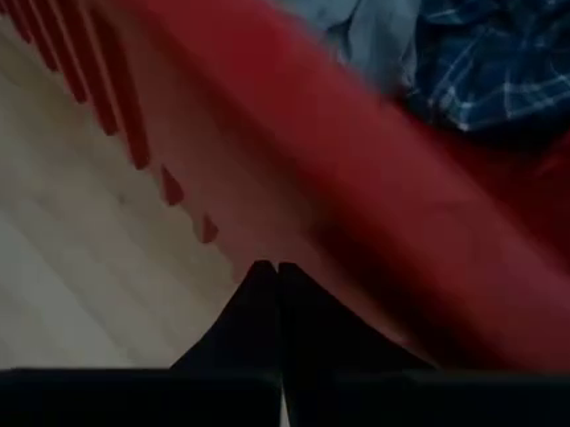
Prompt: I want the one farther from the camera, the spot at pixel (452, 24) or the spot at pixel (294, 397).
Response: The spot at pixel (452, 24) is further.

Prompt: For this image, determine the depth of the spot at pixel (117, 183).
Response: Close to 30.2 cm.

Prompt: How far would I have to move to get from the spot at pixel (364, 46) to the spot at pixel (70, 262) in a straight line?
Response: Just about 23.6 cm.

